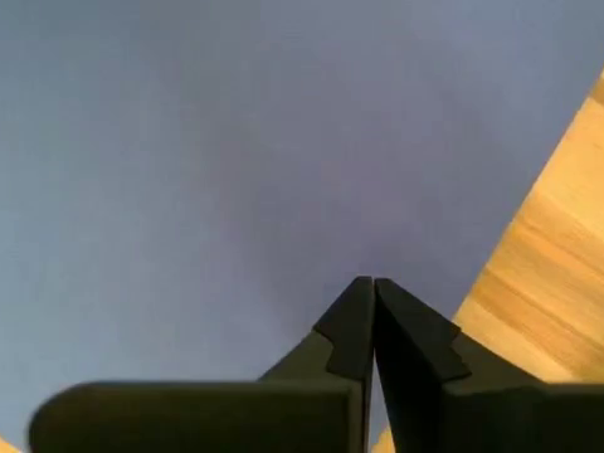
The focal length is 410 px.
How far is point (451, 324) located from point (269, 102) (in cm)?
10.0

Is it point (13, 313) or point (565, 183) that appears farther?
point (13, 313)

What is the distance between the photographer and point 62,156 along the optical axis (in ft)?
0.506

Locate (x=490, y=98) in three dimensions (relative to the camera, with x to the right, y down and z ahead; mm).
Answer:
(63, -43, 131)

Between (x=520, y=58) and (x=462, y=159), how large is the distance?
0.126ft

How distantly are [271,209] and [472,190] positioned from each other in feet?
0.227

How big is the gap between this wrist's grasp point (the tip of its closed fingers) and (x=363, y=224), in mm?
37

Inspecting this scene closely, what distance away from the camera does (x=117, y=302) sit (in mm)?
154

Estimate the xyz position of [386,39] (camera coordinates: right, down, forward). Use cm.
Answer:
(2.9, -6.3, 13.6)

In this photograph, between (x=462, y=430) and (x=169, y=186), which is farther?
(x=169, y=186)

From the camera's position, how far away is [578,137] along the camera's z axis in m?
0.130

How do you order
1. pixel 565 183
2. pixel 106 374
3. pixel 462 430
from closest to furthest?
pixel 462 430, pixel 565 183, pixel 106 374

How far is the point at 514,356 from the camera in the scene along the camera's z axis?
5.36 inches

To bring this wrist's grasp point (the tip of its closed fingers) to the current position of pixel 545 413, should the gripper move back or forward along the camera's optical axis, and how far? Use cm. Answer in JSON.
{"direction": "back", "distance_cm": 7.4}

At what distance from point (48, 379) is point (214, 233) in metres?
0.084

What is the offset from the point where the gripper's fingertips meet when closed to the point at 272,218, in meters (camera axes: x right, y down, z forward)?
(-0.031, -0.022, 0.036)

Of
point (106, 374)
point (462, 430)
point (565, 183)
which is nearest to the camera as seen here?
point (462, 430)

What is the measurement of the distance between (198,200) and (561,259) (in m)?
0.128

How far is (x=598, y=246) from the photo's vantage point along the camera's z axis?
13.0cm

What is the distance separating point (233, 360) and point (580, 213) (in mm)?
132

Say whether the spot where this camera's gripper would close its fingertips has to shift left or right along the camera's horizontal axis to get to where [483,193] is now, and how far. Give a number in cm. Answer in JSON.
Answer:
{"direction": "right", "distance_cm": 4.0}

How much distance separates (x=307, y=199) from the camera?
14.2cm

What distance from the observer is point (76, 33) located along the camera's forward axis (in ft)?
0.497

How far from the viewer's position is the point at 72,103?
0.153 m

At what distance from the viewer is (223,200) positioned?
146 millimetres

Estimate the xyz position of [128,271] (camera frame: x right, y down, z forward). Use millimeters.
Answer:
(-62, 16, 152)
